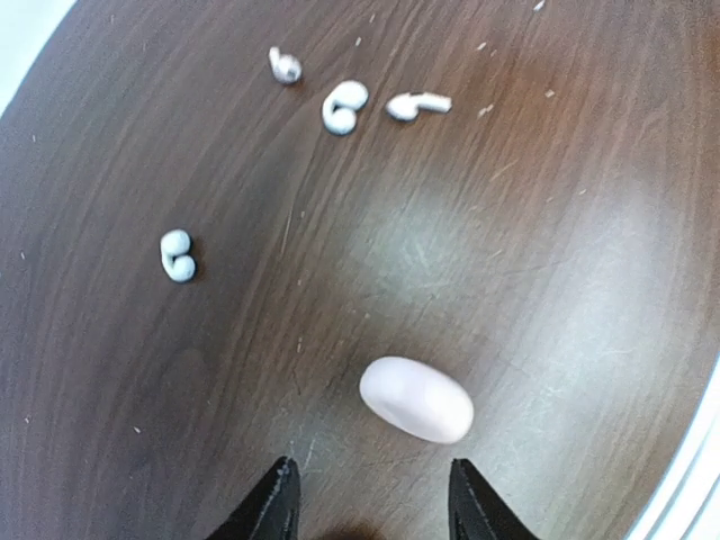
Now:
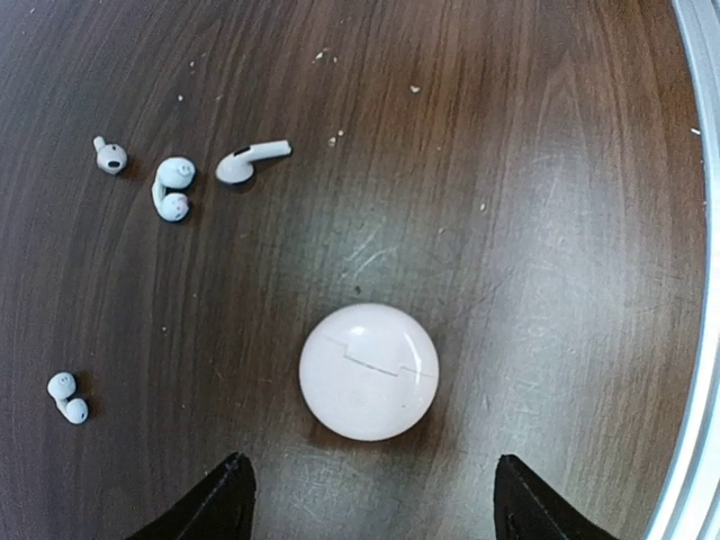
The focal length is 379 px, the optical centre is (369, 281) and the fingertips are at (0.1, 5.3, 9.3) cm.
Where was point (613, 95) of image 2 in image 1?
[693, 143]
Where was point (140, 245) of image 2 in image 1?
[296, 145]
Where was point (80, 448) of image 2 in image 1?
[171, 301]
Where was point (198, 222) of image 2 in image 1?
[358, 140]
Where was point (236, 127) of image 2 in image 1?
[406, 78]
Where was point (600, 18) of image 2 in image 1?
[697, 81]
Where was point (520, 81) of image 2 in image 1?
[626, 112]
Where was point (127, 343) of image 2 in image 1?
[258, 221]
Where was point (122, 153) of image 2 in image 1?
[298, 67]
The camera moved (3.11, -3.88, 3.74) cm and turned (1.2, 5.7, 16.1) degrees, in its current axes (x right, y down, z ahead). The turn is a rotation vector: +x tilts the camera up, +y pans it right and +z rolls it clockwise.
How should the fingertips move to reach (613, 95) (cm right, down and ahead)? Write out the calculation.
Same point in image 1: (693, 143)
Lens distortion: too large to triangulate
Estimated depth ≈ 14.3 cm
Right of the camera ≈ 11.9 cm
Down from the camera ≈ -9.1 cm
From the fingertips = (right, down, depth) - fingertips = (11.9, -9.1, 14.3) - (0.1, 5.3, 9.3) = (11.8, -14.4, 5.0) cm
Between the fingers? no
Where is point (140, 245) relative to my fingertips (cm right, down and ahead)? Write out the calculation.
Same point in image 1: (296, 145)
Lens distortion: too large to triangulate
Estimated depth ≈ 15.8 cm
Right of the camera ≈ -11.0 cm
Down from the camera ≈ -1.7 cm
From the fingertips = (right, down, depth) - fingertips = (-11.0, -1.7, 15.8) - (0.1, 5.3, 9.3) = (-11.1, -7.0, 6.5) cm
Between the fingers? no
